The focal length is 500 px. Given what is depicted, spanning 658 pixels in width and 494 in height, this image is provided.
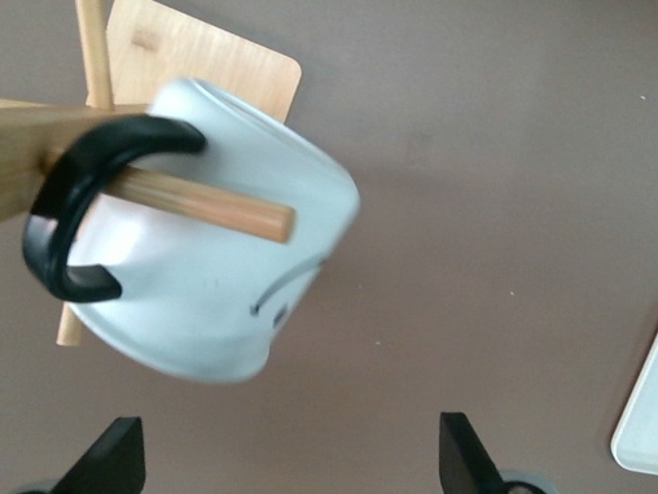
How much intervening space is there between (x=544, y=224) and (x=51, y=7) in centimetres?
47.9

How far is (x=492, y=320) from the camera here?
20.26 inches

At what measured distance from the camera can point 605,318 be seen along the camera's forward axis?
20.67 inches

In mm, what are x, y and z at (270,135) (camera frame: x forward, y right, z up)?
(156, -18, 35)

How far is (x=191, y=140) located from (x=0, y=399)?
1.587 feet

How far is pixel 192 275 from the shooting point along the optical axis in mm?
159

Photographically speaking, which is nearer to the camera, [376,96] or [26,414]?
[376,96]

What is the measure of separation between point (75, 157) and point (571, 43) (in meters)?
0.452

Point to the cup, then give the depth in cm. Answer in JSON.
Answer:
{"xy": [206, 276], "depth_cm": 16.0}

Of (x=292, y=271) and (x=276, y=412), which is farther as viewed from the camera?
(x=276, y=412)

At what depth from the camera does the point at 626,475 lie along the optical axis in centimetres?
58.6

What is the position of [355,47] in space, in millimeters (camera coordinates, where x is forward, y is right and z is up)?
(428, 23, 172)

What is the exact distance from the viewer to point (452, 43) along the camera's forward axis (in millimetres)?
434

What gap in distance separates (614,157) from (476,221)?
0.477 feet

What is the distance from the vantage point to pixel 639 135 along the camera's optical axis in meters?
0.472

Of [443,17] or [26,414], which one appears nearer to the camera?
[443,17]

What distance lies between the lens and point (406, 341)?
51.2 cm

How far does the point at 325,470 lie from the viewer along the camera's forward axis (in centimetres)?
54.8
